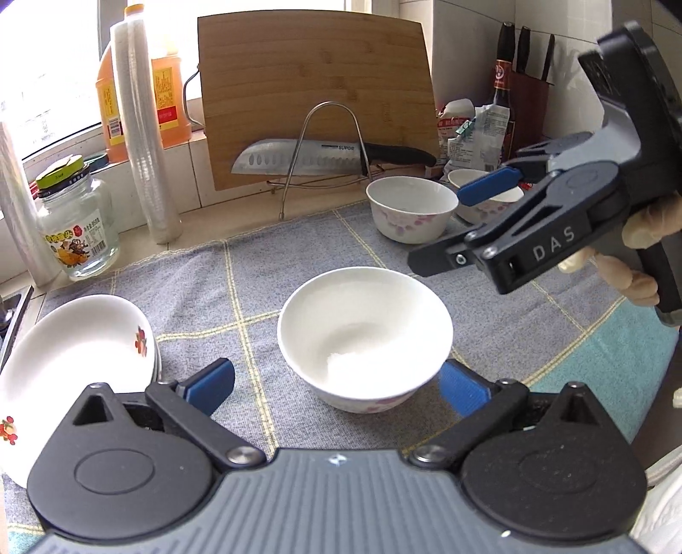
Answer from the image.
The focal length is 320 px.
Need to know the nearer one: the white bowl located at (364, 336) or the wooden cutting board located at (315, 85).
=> white bowl
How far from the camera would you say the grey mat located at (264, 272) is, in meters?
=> 0.324
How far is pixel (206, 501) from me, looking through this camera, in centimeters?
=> 4.3
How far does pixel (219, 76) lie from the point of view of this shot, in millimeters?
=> 315
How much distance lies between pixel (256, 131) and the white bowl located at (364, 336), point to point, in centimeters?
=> 28.6
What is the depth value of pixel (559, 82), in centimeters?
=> 43.5
